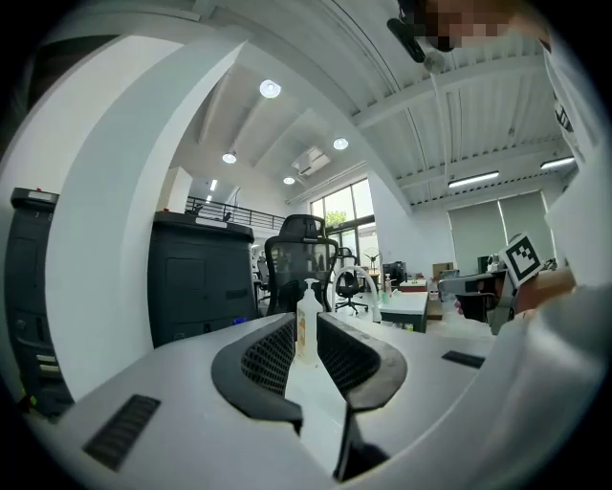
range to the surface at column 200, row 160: 4.49 metres
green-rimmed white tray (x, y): not found
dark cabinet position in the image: column 196, row 281
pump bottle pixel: column 308, row 322
